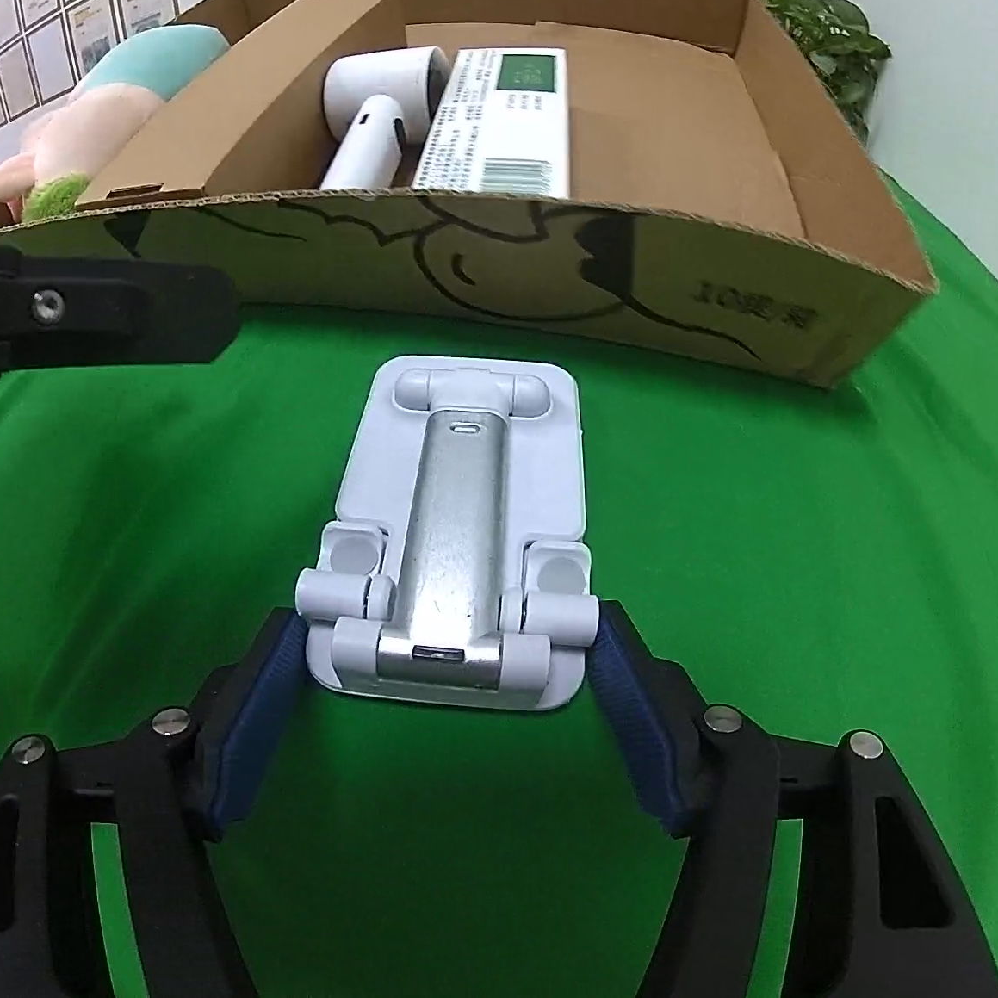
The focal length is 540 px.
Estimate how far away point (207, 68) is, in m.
0.225
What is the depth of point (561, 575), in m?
0.115
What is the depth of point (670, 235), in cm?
14.0
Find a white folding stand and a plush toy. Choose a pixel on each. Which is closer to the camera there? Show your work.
White folding stand: at (446, 587), depth ≈ 11.3 cm
Plush toy: at (68, 145), depth ≈ 19.0 cm
Depths: 11.3 < 19.0
Answer: white folding stand
